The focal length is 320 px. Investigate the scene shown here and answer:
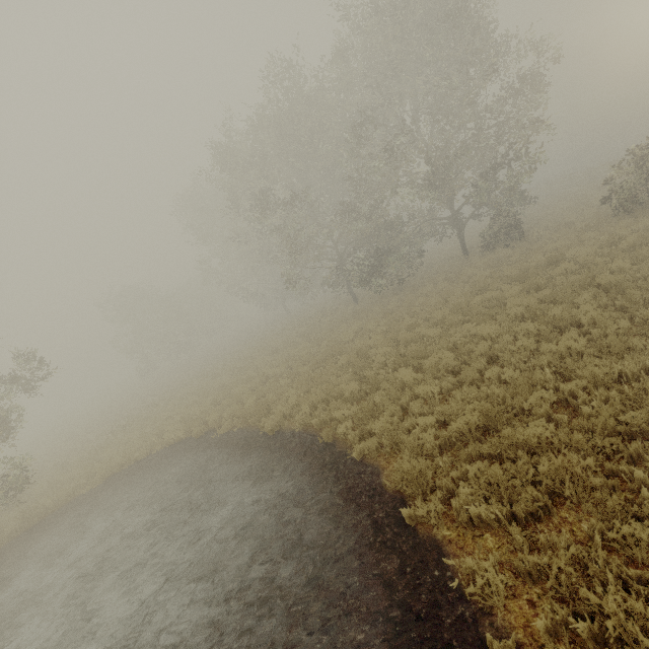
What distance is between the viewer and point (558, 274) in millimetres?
12156

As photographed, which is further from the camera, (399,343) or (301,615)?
(399,343)

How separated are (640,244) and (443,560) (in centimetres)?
1261

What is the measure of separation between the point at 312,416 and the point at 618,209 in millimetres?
17827

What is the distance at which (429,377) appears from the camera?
29.6 ft

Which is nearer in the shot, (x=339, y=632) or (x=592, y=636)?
(x=592, y=636)

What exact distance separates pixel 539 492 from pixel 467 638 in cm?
202

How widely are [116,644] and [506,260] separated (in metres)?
20.2

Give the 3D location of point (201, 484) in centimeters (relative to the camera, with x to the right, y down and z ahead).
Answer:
(-376, 487, 990)

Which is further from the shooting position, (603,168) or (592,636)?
(603,168)

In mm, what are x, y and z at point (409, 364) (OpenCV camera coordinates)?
(2785, 1317, 10672)

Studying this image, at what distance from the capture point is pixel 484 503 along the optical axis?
4.73m

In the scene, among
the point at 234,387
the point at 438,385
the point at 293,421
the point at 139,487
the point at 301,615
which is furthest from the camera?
the point at 234,387

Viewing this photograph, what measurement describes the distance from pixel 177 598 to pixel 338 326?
642 inches

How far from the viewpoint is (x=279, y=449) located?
9664mm

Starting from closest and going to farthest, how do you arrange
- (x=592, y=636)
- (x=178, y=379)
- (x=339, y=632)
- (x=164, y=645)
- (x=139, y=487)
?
(x=592, y=636)
(x=339, y=632)
(x=164, y=645)
(x=139, y=487)
(x=178, y=379)

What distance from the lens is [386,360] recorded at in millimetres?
11461

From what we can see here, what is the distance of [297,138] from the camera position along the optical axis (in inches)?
826

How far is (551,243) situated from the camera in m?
15.4

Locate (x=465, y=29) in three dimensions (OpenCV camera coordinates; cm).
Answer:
(679, -1415, 1559)

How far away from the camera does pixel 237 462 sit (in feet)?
33.2
